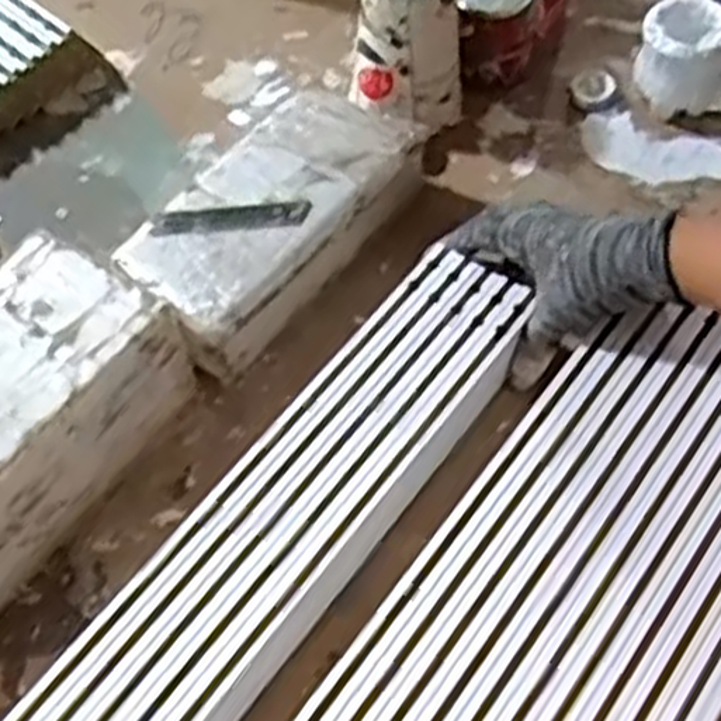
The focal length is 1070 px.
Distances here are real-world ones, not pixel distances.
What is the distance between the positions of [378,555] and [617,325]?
194 mm

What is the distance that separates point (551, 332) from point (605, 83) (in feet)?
0.873

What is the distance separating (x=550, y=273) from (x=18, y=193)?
1.311ft

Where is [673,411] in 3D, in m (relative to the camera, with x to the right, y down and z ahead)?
(0.184, 0.030, 0.626)

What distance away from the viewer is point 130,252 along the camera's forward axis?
26.67 inches

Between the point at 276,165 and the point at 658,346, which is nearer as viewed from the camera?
the point at 658,346

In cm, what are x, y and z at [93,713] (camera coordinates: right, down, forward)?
(-14.5, 19.1, 58.5)

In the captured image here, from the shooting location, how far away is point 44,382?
22.53 inches

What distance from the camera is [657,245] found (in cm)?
57.9

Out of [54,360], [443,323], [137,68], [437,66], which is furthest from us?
[137,68]

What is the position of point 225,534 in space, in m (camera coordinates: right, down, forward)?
(-0.080, 0.104, 0.638)

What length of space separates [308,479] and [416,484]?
0.067 metres

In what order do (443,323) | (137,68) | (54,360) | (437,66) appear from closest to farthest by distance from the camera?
(54,360) < (443,323) < (437,66) < (137,68)

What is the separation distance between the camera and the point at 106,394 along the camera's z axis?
59.0cm

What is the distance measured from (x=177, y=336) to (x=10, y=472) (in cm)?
13.5

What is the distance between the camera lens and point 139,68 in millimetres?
850

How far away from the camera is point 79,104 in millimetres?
828

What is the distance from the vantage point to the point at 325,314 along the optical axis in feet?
2.396

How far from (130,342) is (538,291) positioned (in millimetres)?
242

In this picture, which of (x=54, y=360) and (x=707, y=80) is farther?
(x=707, y=80)

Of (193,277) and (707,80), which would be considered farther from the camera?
(707,80)

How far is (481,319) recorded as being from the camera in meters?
0.655

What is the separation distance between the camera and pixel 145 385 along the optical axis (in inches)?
24.24
